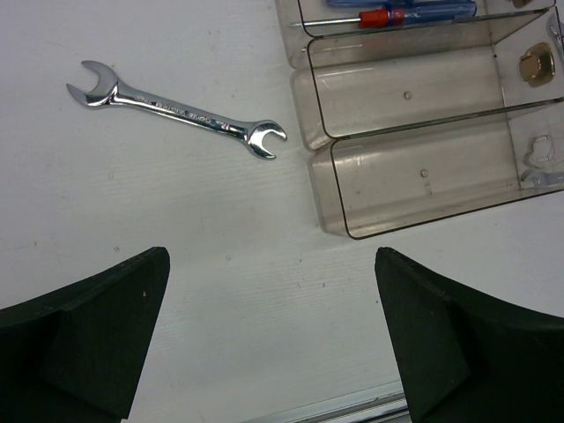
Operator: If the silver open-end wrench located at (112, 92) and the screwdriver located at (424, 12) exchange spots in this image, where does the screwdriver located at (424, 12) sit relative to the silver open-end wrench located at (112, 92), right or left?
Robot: Left.
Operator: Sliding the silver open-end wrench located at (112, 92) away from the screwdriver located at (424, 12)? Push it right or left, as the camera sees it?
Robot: Left.
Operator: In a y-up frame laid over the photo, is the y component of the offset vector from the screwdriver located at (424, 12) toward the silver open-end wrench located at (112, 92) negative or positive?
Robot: Negative.
